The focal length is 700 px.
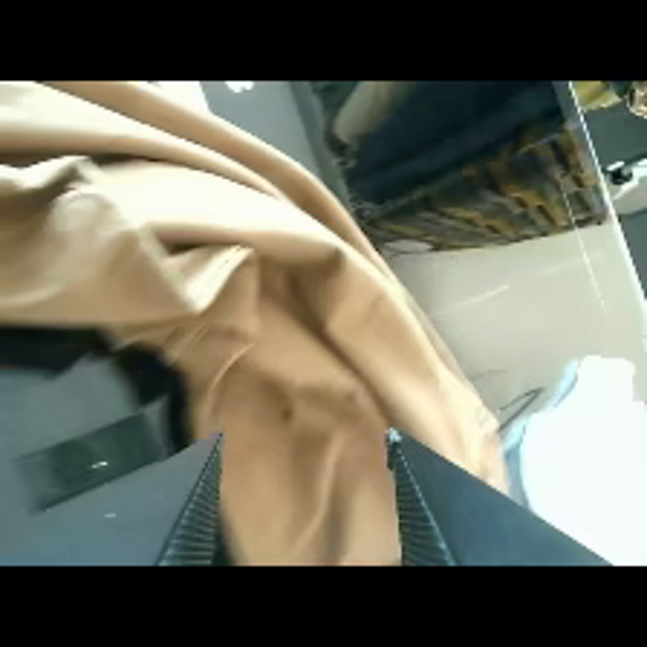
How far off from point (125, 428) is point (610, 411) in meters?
0.50

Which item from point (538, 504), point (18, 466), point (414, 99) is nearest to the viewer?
point (18, 466)

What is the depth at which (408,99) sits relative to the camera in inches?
43.42

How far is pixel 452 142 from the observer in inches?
43.20

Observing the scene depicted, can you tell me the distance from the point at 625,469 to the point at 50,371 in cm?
53.0

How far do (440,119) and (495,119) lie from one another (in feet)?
0.32

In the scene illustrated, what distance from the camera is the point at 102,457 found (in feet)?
1.07

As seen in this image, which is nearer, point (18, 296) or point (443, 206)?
point (18, 296)

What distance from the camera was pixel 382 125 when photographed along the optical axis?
1189mm

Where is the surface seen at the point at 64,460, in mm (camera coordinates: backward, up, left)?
(-315, -57, 108)

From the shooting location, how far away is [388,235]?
141.0 cm

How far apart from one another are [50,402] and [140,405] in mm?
45

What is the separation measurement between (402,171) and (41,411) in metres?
1.01

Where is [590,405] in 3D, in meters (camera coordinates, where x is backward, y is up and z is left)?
(-0.649, -0.066, -0.270)

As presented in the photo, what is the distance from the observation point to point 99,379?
0.34m

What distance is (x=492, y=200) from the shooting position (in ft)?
3.98

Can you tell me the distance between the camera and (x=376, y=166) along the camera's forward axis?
4.139ft

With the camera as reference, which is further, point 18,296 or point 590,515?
point 590,515

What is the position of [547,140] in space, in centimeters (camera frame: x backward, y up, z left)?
(-99.3, 28.1, -35.0)

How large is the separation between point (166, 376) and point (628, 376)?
0.53m

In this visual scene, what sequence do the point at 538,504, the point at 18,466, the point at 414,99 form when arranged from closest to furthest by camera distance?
the point at 18,466 < the point at 538,504 < the point at 414,99

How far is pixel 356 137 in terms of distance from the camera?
1.26 m

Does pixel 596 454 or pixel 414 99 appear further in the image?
pixel 414 99
